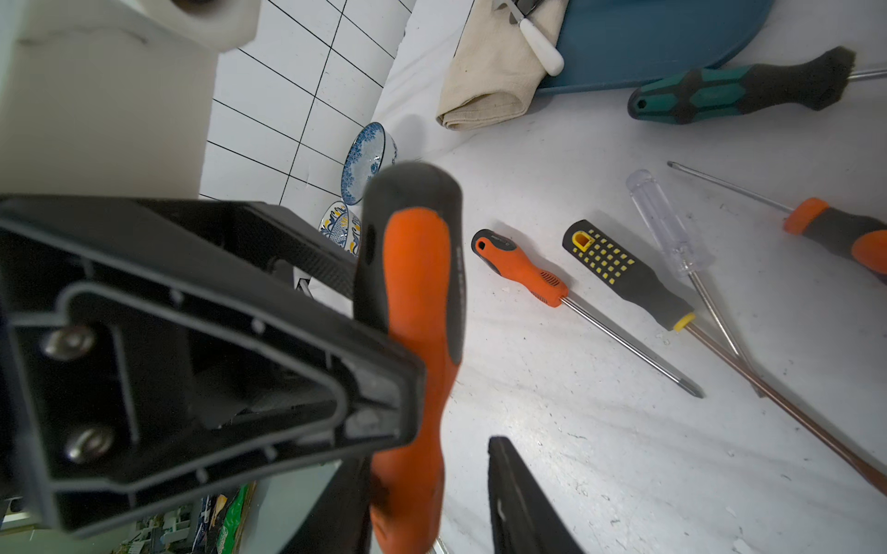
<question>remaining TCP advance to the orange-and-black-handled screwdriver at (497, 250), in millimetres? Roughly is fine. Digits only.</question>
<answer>200</answer>
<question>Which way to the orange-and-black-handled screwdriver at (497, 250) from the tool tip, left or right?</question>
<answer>right</answer>
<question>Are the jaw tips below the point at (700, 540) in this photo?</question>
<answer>no</answer>
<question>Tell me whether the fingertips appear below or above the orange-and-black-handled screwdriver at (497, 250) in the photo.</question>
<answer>below</answer>
